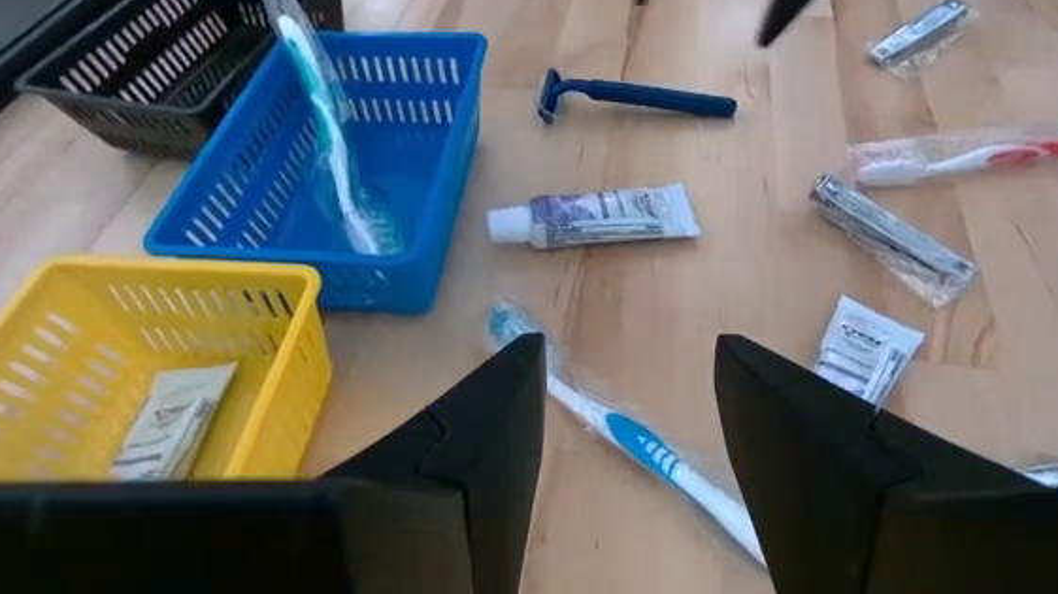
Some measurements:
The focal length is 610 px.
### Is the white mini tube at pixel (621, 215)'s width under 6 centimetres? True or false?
true

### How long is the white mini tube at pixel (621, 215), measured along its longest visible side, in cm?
10.0 centimetres

